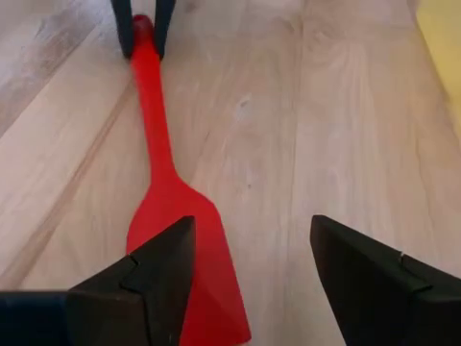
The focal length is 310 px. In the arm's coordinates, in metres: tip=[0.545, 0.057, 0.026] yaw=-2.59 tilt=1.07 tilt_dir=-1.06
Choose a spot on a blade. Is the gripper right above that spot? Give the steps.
Blade: at (209, 274)
Going straight down, the gripper lands at: (244, 251)
Offset right in the picture ~ -0.013 m
Offset up in the picture ~ -0.010 m
Picture right, in the arm's axes = (cos(yaw), sin(yaw)) = (cos(-2.59), sin(-2.59)) = (-0.852, -0.524)
Picture up, in the arm's axes = (-sin(yaw), cos(yaw)) = (0.524, -0.852)
Move = offset right * picture right + offset up * picture up = -0.013 * (-0.852, -0.524) + (-0.010) * (0.524, -0.852) = (0.006, 0.015) m
Target = tip + move = (0.545, 0.057) + (0.006, 0.015) = (0.551, 0.072) m
Length of the move = sqrt(0.006**2 + 0.015**2) = 0.016 m
Lined up (within 0.02 m)? 0.016 < 0.02, so yes
